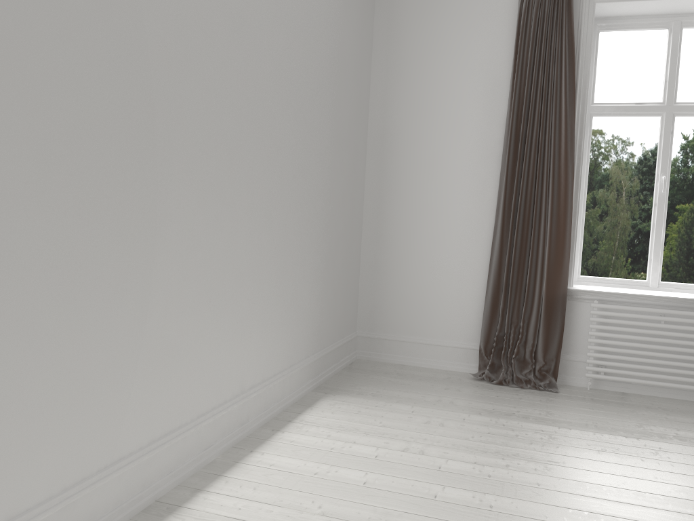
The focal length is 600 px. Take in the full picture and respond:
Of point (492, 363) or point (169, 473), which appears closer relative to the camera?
point (169, 473)

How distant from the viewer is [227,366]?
2.68m

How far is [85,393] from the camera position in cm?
183

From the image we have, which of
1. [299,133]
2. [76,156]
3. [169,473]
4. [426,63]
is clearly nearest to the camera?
[76,156]

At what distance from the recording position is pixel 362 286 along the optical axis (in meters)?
4.61

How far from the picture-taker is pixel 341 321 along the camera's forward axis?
13.9 ft

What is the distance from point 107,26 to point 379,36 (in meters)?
3.01

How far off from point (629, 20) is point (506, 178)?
1.46 m

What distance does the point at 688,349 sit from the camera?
3.86 meters

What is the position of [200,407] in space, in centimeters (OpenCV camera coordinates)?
(-60, 61, 248)

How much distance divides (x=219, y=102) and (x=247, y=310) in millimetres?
960

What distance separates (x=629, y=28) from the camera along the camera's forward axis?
14.1 ft

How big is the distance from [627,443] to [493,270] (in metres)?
1.50

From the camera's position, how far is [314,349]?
376 centimetres

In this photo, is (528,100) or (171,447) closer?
(171,447)

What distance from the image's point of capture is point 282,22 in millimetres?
2967

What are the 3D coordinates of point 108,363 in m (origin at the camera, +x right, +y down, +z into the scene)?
(-0.76, 0.33, 1.92)

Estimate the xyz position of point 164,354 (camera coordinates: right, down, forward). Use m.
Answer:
(-0.67, 0.34, 2.21)

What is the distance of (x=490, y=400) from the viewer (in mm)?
3695

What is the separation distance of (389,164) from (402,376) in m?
1.56

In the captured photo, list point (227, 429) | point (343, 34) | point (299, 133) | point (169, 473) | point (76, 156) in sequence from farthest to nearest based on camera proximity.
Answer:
point (343, 34) > point (299, 133) > point (227, 429) > point (169, 473) > point (76, 156)

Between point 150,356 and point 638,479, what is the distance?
212cm
